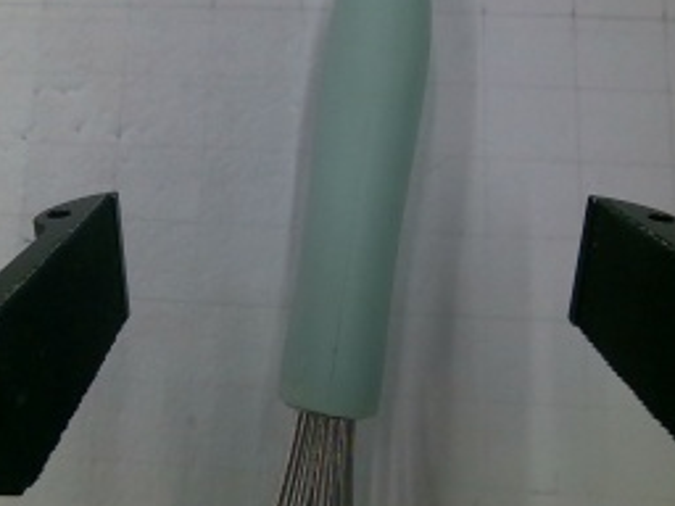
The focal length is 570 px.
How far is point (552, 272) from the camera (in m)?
0.142
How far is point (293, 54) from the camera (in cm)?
15.3
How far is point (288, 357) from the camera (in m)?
0.123
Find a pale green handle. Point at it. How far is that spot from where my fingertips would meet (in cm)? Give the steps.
Where the fingertips would meet: at (341, 235), depth ≈ 11.4 cm
Pale green handle: at (375, 46), depth ≈ 13.1 cm
Ahead = object depth - fingertip depth = 13.1 - 11.4 = 1.7 cm
Right of the fingertips ≈ 0.9 cm
Down from the fingertips ≈ -4.2 cm
Straight-line distance = √(ahead² + right² + down²) = √(1.7² + 0.9² + (-4.2)²) = 4.6 cm
